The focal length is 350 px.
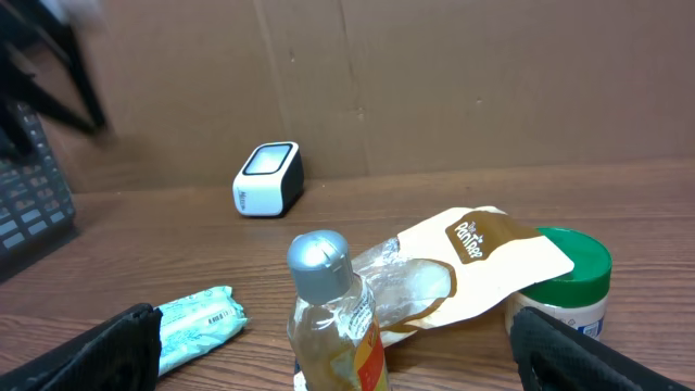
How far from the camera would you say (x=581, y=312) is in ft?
0.755

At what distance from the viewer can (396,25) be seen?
0.529m

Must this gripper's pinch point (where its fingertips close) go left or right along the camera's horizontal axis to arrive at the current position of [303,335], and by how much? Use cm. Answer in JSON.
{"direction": "left", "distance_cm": 2.1}

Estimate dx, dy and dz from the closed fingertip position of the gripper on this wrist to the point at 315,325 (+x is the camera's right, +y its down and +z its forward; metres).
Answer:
(-0.014, 0.031, 0.082)

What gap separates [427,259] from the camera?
12.52 inches

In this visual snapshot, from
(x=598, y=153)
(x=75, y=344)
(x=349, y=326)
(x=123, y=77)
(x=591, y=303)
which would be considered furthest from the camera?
(x=123, y=77)

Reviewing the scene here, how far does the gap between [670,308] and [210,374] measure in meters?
0.397

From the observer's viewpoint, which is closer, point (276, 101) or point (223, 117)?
point (276, 101)

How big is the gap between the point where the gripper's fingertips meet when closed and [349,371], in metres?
0.107

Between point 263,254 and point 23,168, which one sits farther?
point 23,168

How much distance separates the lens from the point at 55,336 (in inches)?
15.75

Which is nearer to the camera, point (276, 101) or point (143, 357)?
point (143, 357)

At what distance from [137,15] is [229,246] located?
0.472 meters

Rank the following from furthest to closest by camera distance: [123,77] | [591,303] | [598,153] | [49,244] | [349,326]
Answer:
1. [123,77]
2. [49,244]
3. [598,153]
4. [591,303]
5. [349,326]

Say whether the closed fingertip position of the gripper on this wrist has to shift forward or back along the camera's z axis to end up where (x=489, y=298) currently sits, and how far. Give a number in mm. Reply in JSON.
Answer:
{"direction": "forward", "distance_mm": 148}

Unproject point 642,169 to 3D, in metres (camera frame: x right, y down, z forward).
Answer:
(0.422, -0.034, 0.493)

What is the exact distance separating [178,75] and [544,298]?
698 millimetres

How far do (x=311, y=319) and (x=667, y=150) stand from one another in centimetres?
59.9

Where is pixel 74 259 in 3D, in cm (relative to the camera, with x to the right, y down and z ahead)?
(-43.5, 10.5, 56.2)

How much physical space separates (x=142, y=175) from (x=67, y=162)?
21.9 centimetres

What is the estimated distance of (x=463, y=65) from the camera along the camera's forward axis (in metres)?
0.529

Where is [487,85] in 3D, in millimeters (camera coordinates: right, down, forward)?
(217, -165, 533)

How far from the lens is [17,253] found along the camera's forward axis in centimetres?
54.8

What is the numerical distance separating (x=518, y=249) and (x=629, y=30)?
0.406 meters

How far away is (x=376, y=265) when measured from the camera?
329 mm

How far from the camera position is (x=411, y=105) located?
0.579 metres

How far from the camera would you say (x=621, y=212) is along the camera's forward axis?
1.363 ft
